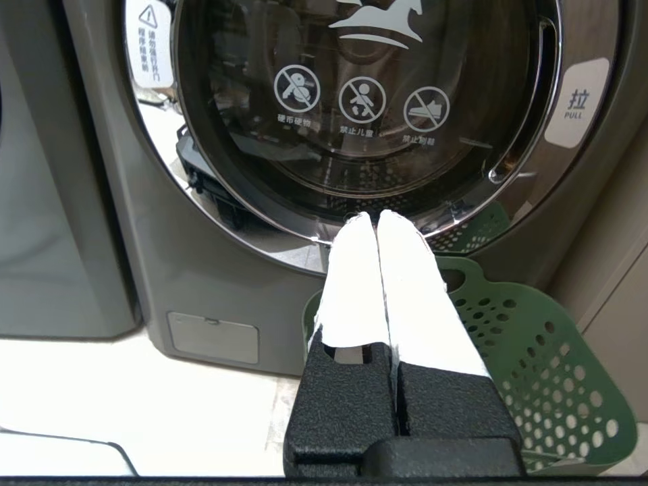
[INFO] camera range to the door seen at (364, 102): 498 millimetres
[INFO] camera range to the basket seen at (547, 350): 649 millimetres
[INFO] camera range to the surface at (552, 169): 525 millimetres
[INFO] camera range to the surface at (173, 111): 516 millimetres
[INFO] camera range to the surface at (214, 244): 641 millimetres
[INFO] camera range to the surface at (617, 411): 517 millimetres
